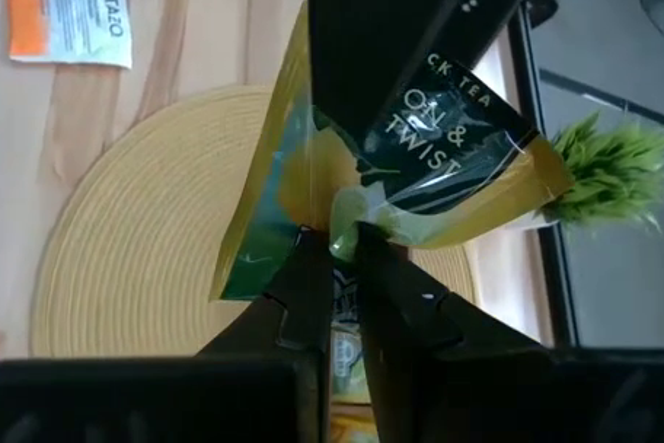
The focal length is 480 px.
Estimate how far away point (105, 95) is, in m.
0.34
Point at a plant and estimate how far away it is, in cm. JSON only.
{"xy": [616, 159], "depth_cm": 38.9}
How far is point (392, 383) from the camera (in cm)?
7.8
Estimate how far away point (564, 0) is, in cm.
240.2
